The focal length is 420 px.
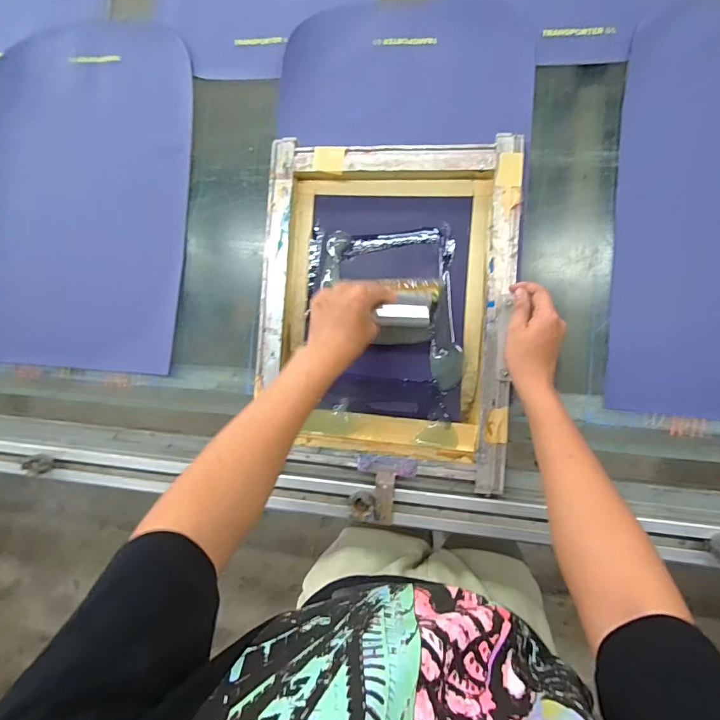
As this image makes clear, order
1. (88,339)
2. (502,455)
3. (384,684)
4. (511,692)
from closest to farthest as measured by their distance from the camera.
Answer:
(384,684) < (511,692) < (502,455) < (88,339)

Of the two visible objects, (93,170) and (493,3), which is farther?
(93,170)

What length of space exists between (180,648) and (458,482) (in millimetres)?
423

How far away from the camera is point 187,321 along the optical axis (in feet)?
2.343

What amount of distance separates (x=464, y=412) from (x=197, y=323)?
46.0 cm

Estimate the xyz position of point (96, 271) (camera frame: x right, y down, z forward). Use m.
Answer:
(-0.487, -0.166, 0.796)

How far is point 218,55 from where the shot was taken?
712 millimetres

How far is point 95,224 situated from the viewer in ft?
2.554

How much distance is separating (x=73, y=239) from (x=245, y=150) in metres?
0.372

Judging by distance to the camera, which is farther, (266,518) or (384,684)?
(266,518)

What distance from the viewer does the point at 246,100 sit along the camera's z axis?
0.672m

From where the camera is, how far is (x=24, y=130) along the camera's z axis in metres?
0.741

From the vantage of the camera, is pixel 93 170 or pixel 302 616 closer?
pixel 302 616

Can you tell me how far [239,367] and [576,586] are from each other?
549 mm

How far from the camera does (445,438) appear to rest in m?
0.613

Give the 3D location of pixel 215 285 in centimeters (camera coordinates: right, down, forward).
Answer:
(-23.9, -12.6, 70.6)

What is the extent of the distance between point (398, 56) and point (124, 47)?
18.87 inches

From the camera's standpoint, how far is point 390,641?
0.299 meters

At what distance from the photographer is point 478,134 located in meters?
0.640

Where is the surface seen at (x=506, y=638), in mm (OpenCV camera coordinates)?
(130, 245, 364)

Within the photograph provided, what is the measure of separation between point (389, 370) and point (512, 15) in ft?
1.843

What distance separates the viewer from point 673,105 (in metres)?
0.653

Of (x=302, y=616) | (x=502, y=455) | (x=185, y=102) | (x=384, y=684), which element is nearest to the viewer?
(x=384, y=684)
